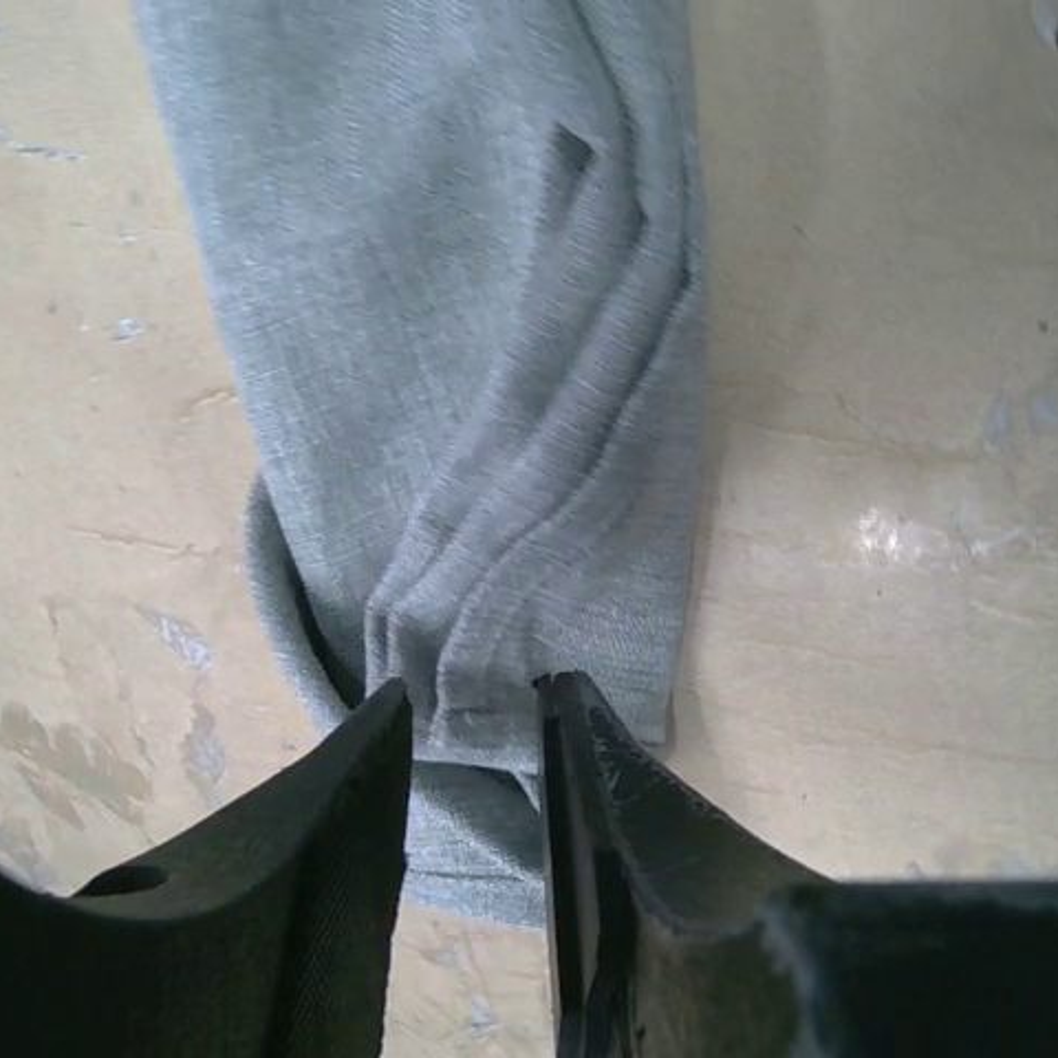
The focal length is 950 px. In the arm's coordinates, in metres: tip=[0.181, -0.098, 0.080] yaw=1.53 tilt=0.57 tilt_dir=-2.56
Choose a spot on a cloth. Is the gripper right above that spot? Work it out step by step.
Cloth: at (430, 144)
Going straight down, the gripper lands at: (599, 562)
Offset right in the image ~ -0.035 m
Offset up in the image ~ 0.082 m
Image right, in the arm's axes = (cos(yaw), sin(yaw)) = (cos(1.53), sin(1.53)) = (0.041, 0.999)
Image up, in the arm's axes = (-sin(yaw), cos(yaw)) = (-0.999, 0.041)
Move = offset right * image right + offset up * image up = -0.035 * (0.041, 0.999) + 0.082 * (-0.999, 0.041) = (-0.083, -0.032) m
Goal = tip + move = (0.181, -0.098) + (-0.083, -0.032) = (0.098, -0.130) m
Distance to move = sqrt((-0.083)**2 + (-0.032)**2) = 0.089 m
Lined up (within 0.02 m)? 0.089 >= 0.02, so no
